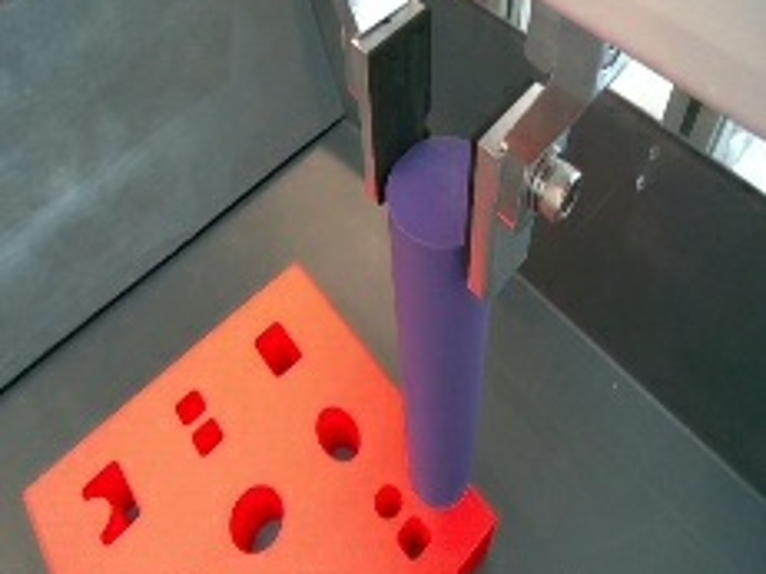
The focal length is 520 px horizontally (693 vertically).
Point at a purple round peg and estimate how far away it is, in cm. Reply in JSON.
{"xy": [442, 323], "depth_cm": 15.8}
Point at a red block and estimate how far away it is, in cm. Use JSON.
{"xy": [203, 545], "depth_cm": 33.6}
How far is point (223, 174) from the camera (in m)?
0.532
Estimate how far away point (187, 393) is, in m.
0.385
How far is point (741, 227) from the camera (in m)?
0.313
